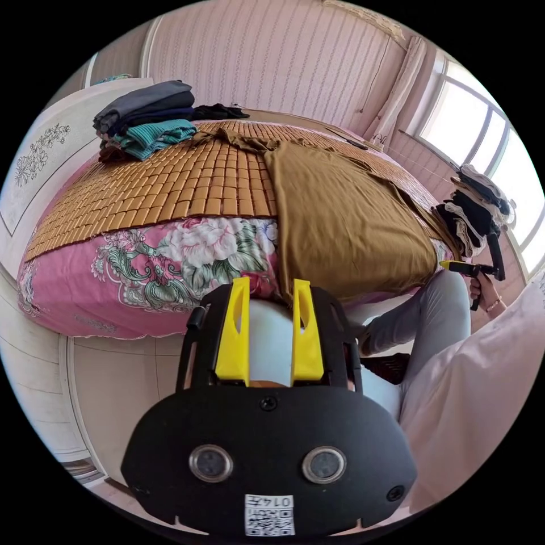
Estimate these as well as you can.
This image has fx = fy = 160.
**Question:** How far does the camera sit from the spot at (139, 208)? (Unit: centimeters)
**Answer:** About 20.5 cm.

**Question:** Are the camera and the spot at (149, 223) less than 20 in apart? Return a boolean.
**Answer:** True

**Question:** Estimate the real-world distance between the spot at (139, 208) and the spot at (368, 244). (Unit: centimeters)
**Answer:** About 41.7 cm.

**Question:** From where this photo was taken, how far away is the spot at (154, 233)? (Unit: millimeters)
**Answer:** About 191 mm.

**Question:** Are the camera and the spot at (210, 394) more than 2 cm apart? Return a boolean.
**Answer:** True

